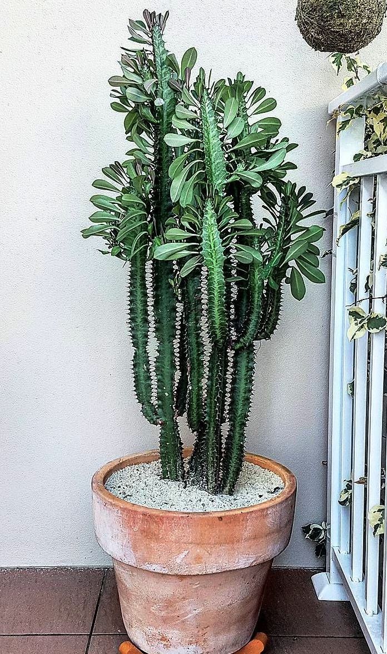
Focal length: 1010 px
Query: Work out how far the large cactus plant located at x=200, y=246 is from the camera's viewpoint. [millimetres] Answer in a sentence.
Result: The estimated depth of the large cactus plant located at x=200, y=246 from the camera is 1777 millimetres.
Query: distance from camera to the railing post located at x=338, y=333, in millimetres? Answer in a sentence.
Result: From the lens, the railing post located at x=338, y=333 is about 2032 millimetres away.
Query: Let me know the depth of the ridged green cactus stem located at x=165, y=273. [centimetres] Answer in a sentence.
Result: Seen from the camera, the ridged green cactus stem located at x=165, y=273 lies at a depth of 187.9 centimetres.
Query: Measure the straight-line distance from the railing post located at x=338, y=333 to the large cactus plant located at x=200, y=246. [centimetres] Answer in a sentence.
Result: As the crow flies, the railing post located at x=338, y=333 to the large cactus plant located at x=200, y=246 is 40.9 centimetres.
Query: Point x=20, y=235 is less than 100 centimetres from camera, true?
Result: No.
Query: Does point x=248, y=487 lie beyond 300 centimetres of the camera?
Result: No.
